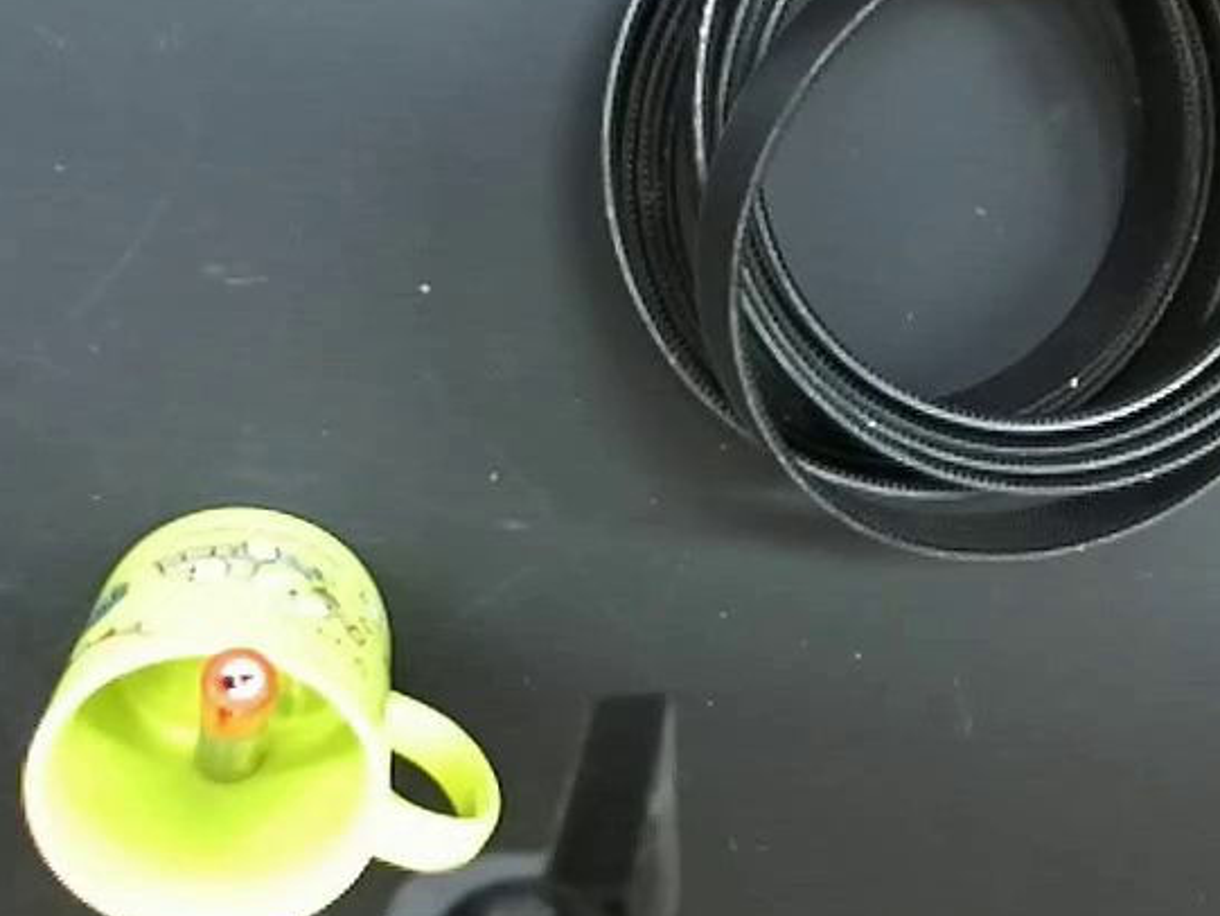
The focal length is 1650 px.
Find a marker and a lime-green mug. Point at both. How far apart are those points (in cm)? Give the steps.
Marker: at (233, 680), depth ~ 44.1 cm
Lime-green mug: at (204, 853), depth ~ 45.2 cm
Offset in the image plane ~ 5.0 cm
Depth offset = 45.2 - 44.1 = 1.1 cm
Straight-line distance = sqrt(offset in the image plane**2 + depth offset**2) = sqrt(5.0**2 + 1.1**2) = 5.1 cm
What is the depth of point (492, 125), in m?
0.458
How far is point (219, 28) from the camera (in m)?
0.434
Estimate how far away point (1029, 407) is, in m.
0.503
